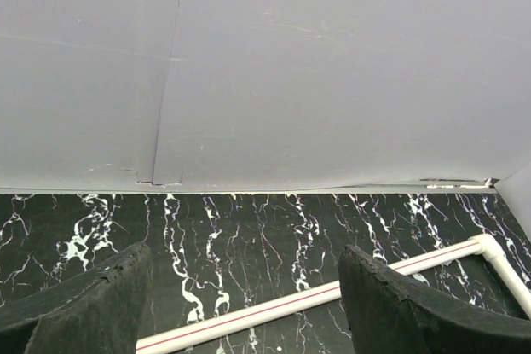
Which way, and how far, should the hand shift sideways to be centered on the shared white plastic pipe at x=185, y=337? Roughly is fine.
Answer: 8 centimetres left.
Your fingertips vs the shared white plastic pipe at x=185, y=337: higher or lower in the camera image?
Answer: Higher.
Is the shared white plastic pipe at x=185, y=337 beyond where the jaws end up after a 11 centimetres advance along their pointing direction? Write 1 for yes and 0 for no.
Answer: 0
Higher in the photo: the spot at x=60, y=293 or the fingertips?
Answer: The fingertips.
